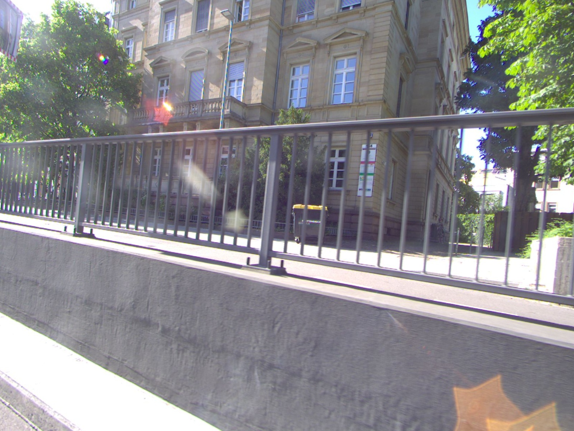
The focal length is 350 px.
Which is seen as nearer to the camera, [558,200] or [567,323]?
[567,323]

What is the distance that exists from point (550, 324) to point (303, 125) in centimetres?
431

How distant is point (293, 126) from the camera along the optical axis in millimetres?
2434

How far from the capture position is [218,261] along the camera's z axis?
23.8 ft

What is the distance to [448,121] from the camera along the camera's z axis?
1.97 metres

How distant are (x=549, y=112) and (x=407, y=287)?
15.9 feet

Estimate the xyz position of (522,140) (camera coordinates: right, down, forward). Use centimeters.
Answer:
(119, -36, 184)

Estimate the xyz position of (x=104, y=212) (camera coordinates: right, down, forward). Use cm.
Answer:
(-181, -3, 347)

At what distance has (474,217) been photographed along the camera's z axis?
42268 mm

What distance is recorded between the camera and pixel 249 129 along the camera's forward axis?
2607 millimetres

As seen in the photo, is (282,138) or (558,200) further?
(558,200)

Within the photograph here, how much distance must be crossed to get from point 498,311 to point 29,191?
6.25 metres

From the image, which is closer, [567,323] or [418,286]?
[567,323]

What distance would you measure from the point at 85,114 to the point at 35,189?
17224 millimetres

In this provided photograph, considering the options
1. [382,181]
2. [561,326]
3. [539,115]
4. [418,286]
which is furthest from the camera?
[382,181]

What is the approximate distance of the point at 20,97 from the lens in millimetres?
18248

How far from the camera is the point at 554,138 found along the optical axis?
1.77m

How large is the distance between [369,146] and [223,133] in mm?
1144

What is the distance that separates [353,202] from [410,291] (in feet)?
35.5

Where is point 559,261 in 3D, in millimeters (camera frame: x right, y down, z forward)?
(4635, 756, 6130)

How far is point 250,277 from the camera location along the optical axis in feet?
19.0

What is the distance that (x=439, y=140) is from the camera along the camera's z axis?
2.03 metres

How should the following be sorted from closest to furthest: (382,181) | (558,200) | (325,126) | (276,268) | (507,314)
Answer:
(325,126) < (507,314) < (276,268) < (382,181) < (558,200)
